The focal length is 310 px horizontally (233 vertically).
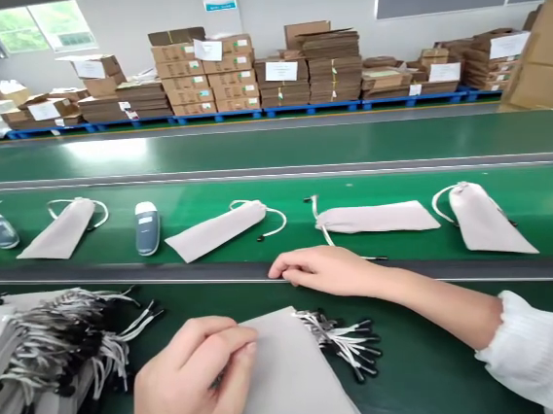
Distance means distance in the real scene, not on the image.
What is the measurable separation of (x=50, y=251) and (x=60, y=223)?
0.237ft

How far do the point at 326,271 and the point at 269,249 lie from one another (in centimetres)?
14.5

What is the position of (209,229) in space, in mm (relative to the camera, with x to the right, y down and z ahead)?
(-112, 49, 508)

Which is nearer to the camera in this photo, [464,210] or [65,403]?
[65,403]

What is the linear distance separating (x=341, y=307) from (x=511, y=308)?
0.519ft

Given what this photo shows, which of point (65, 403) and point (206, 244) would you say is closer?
point (65, 403)

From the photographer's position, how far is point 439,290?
32.2 centimetres

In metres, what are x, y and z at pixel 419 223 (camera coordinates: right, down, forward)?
(0.216, 0.033, 0.487)

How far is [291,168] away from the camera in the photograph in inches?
33.27

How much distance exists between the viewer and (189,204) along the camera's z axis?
25.03 inches

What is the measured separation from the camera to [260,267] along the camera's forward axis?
45.0cm

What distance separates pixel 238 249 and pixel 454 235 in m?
0.32

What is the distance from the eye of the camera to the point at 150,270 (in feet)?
1.50

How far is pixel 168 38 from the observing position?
9.383 feet

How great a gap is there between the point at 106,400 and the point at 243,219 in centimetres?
33.1

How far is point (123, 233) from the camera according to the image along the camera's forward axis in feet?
1.85

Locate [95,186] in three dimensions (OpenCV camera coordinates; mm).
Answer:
(-440, -67, 718)

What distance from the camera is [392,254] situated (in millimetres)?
454

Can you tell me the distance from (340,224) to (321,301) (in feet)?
0.53

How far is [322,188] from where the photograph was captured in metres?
0.67

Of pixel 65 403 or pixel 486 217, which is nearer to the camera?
pixel 65 403
